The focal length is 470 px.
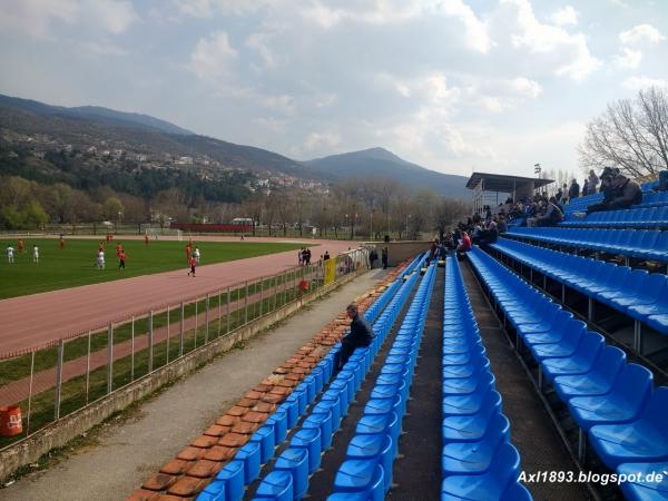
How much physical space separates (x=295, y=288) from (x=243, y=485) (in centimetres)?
1500

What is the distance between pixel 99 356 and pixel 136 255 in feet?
111

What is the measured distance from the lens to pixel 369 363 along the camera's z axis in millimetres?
7406

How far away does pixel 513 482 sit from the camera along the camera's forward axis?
2.49m

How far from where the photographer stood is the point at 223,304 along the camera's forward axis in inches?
538

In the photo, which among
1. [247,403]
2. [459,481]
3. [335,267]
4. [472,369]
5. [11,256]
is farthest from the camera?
[11,256]

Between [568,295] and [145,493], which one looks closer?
[145,493]

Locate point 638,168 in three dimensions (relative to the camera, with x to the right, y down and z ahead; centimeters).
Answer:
(2021, -543, 3109)

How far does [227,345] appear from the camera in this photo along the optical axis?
1236cm

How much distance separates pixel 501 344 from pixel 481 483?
5.00 m

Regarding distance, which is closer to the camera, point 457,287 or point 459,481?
point 459,481

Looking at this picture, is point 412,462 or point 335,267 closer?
point 412,462

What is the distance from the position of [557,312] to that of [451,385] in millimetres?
1878

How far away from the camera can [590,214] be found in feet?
45.1

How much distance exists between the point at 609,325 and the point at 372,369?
3.55 m

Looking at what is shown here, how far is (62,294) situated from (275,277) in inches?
419

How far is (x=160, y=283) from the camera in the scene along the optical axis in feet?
81.6

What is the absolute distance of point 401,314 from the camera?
1241 centimetres

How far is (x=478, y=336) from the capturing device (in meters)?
5.95

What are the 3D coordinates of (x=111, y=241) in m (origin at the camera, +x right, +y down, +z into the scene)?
(-30.96, -1.32, 65.31)

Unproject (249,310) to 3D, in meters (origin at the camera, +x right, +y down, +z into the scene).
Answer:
(-2.76, 1.96, 15.39)

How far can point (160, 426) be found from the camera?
7.48 m

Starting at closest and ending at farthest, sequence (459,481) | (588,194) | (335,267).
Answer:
(459,481) → (588,194) → (335,267)
